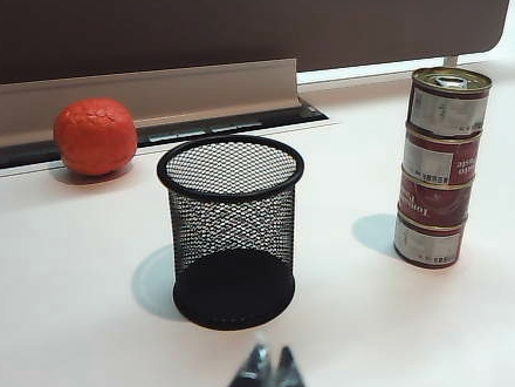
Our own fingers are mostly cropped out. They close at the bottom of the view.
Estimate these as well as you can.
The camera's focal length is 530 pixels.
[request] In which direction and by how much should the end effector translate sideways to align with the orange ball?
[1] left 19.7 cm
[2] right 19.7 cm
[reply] 1
